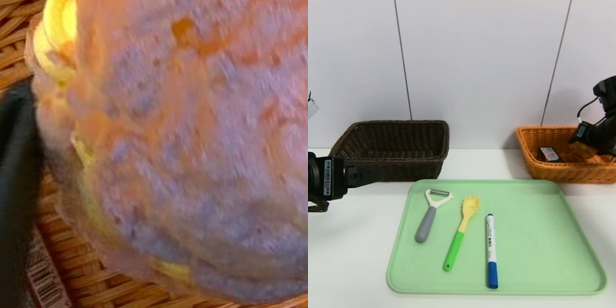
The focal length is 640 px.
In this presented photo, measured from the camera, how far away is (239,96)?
78 millimetres

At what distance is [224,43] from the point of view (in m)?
0.079

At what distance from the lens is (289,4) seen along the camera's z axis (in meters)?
0.078

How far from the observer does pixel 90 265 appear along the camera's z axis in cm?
19.5
